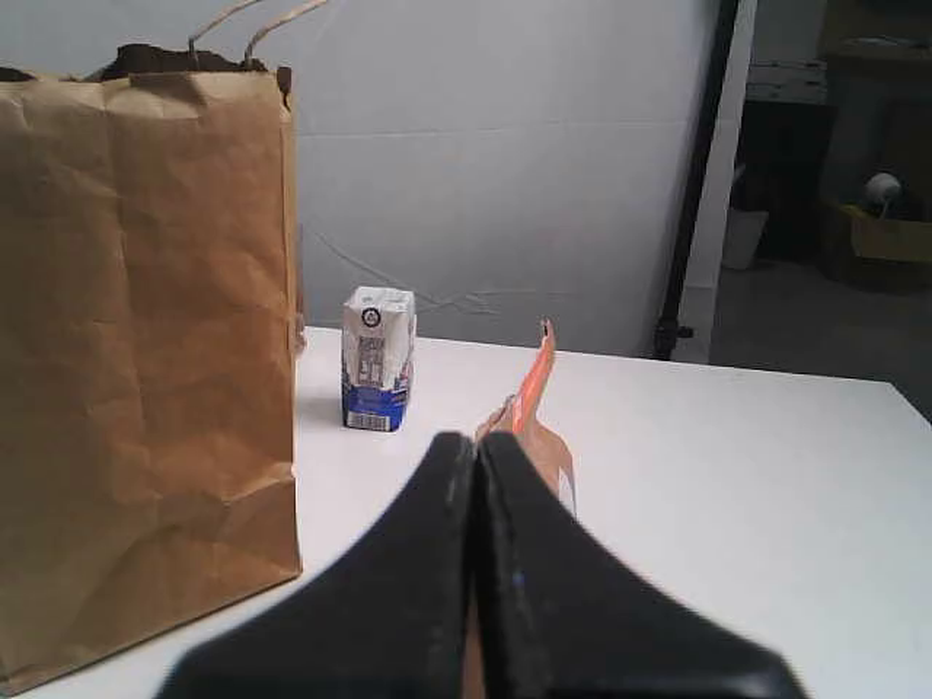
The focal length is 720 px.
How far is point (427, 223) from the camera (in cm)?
94.9
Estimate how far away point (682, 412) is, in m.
0.60
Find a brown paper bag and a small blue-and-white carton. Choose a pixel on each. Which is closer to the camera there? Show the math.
Brown paper bag: at (139, 366), depth ≈ 29.3 cm
Small blue-and-white carton: at (376, 360), depth ≈ 50.9 cm
Comparison: 29.3 < 50.9
Closer to the camera: brown paper bag
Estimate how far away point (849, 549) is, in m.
0.45
